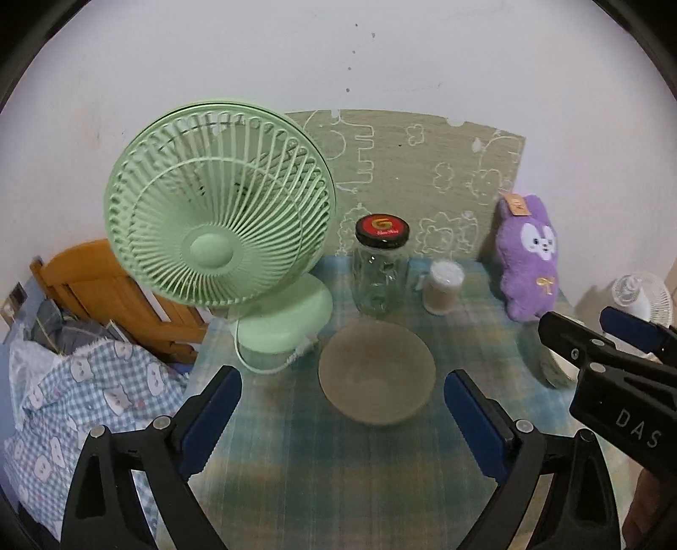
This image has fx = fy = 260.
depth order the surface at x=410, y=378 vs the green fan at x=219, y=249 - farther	the surface at x=410, y=378
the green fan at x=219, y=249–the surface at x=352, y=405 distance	19 centimeters
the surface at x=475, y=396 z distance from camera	8 centimeters
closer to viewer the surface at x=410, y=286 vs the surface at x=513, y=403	the surface at x=513, y=403
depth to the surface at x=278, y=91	28 centimeters
